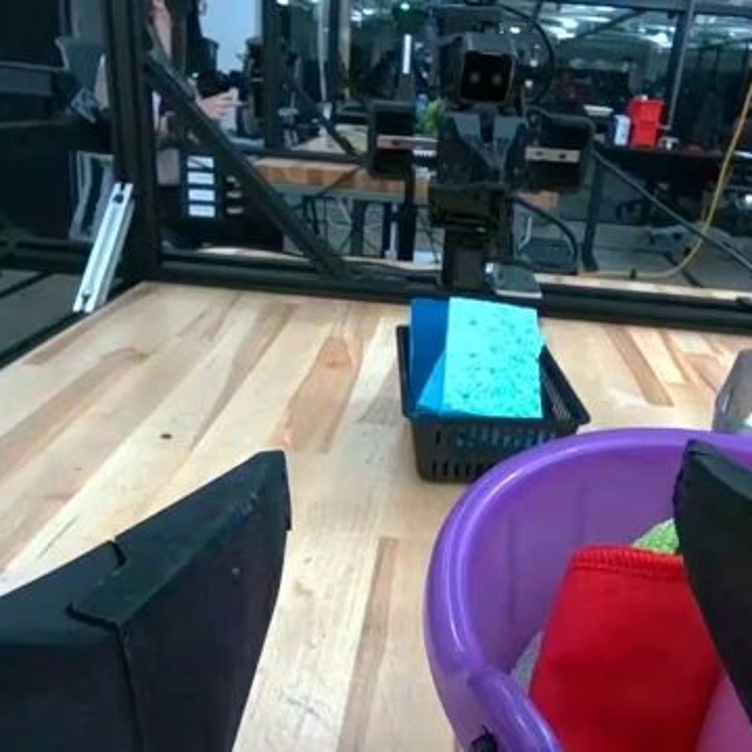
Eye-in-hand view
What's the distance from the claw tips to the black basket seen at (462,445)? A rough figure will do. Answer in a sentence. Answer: Measured from the fingertips, the black basket seen at (462,445) is 12 inches away.
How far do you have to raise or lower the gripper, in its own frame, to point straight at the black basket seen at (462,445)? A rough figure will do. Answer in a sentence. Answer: In the end effector's frame, the vertical correction needed to align with the black basket seen at (462,445) is 5 inches down.
